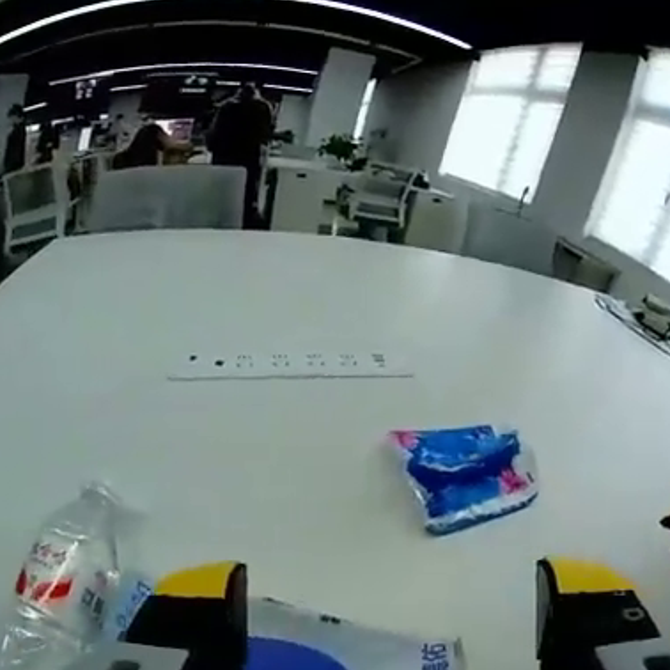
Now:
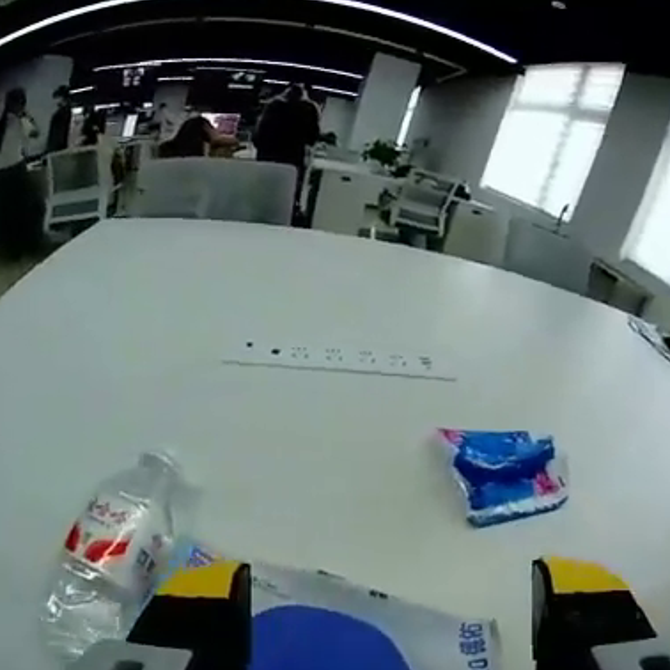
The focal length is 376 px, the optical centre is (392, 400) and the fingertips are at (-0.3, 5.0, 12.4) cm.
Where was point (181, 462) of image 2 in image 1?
[120, 493]
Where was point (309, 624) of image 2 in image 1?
[259, 656]
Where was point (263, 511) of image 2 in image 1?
[207, 536]
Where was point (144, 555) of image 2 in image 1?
[89, 595]
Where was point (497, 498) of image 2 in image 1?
[458, 503]
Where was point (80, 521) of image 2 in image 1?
[26, 564]
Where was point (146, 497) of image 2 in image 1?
[83, 532]
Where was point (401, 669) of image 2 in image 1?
out of view
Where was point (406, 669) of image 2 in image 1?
out of view
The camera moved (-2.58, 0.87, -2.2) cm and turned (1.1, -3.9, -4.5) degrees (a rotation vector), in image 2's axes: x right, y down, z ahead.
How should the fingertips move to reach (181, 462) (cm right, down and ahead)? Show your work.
Same point in image 1: (120, 493)
Lens distortion: too large to triangulate
Estimated depth ~ 26.9 cm
Right of the camera ~ -17.2 cm
Down from the camera ~ 5.1 cm
From the fingertips = (right, down, depth) - fingertips = (-17.2, 5.1, 26.9) - (-0.3, 5.0, 12.4) = (-16.9, 0.1, 14.5) cm
Between the fingers? no
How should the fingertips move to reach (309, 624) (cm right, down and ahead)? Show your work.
Same point in image 1: (259, 656)
Lens distortion: too large to triangulate
Estimated depth ~ 18.7 cm
Right of the camera ~ -4.8 cm
Down from the camera ~ 13.1 cm
From the fingertips = (right, down, depth) - fingertips = (-4.8, 13.1, 18.7) - (-0.3, 5.0, 12.4) = (-4.5, 8.1, 6.3) cm
Between the fingers? no
